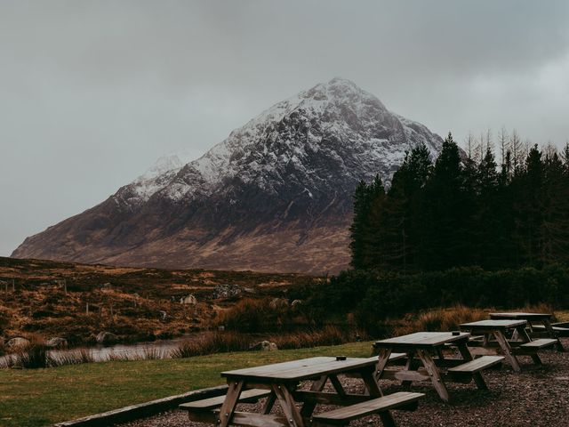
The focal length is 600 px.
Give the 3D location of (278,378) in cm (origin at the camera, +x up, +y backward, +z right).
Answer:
(-141, -512, -5)

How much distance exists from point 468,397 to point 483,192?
168ft

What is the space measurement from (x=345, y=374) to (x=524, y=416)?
2315 millimetres

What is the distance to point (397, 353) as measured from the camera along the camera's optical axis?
372 inches

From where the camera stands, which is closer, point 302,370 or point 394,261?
point 302,370

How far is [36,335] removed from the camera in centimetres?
2650

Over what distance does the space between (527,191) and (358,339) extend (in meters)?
41.2

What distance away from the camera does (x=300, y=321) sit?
3344cm

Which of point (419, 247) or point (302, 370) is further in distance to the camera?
point (419, 247)

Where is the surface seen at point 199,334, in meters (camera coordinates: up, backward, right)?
(-6.19, -30.84, -4.36)

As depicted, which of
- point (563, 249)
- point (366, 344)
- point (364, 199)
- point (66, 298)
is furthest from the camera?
point (364, 199)

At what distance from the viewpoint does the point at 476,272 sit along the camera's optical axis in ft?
110

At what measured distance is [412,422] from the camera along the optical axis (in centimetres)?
689

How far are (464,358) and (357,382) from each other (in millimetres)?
1975

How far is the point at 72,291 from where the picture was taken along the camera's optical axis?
1799 inches

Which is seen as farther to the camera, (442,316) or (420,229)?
(420,229)

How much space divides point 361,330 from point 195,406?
660 inches

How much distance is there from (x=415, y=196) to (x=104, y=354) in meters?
39.5

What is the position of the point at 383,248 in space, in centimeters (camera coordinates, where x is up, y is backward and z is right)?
(-341, -5828, 963)

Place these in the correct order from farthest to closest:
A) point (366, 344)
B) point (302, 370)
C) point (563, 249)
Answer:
point (563, 249) > point (366, 344) > point (302, 370)

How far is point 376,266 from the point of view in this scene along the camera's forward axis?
2330 inches

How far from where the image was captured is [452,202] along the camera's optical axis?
52.3 m

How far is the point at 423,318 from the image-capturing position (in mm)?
21953
